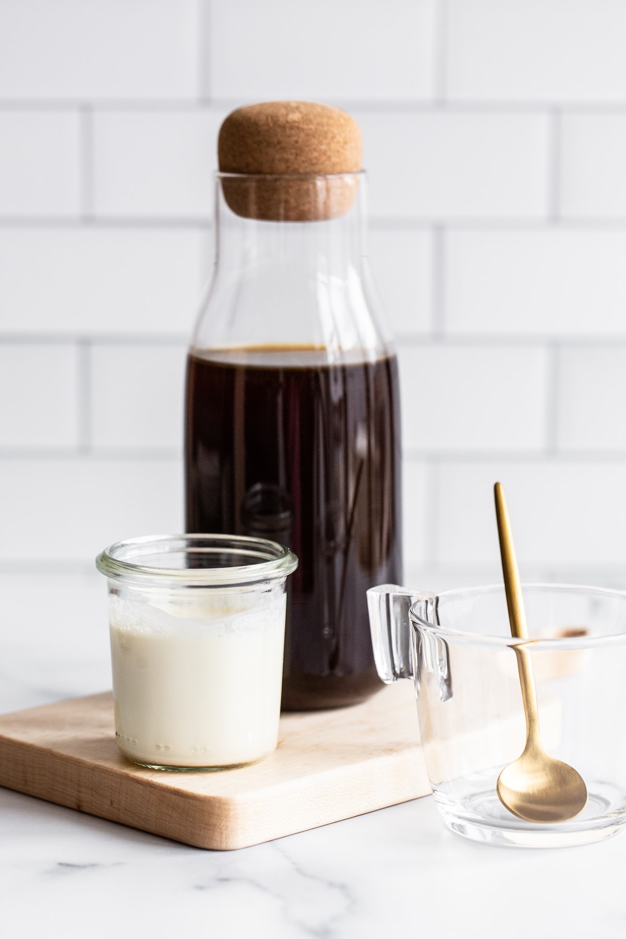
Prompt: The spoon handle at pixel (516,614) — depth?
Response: about 23.5 inches

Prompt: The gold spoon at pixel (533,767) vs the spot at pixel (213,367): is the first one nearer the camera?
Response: yes

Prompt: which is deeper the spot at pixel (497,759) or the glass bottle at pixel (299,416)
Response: the glass bottle at pixel (299,416)

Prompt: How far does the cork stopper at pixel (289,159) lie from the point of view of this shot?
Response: about 26.5 inches

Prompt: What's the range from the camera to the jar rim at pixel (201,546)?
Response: about 26.4 inches

